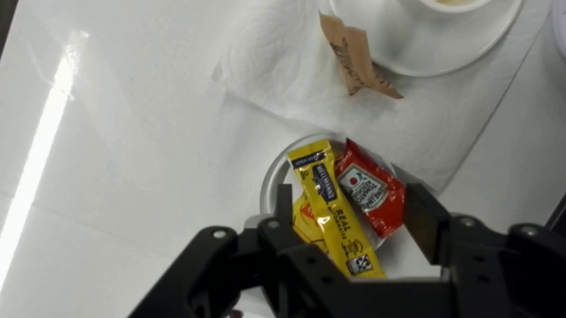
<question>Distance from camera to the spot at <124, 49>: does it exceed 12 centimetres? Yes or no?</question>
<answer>Yes</answer>
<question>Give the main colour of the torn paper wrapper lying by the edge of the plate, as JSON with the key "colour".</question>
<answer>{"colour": "brown"}</answer>
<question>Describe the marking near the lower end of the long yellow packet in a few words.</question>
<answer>A small black-and-white square marking</answer>
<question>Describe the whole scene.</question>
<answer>A dark gripper reaches over a small round dish holding yellow and red condiment packets on a glossy white table. Behind it, a white napkin lies partly under a white plate, with a torn brown wrapper at the plate's edge. A bright streak of light reflects off the tabletop on the left.</answer>
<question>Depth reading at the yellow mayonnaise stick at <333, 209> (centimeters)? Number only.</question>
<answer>21.5</answer>
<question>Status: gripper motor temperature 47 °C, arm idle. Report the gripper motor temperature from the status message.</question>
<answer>The gripper motor temperature is 47 °C.</answer>
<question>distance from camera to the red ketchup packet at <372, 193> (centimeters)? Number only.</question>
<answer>21.9</answer>
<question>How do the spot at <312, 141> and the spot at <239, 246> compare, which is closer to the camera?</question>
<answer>spot at <239, 246></answer>
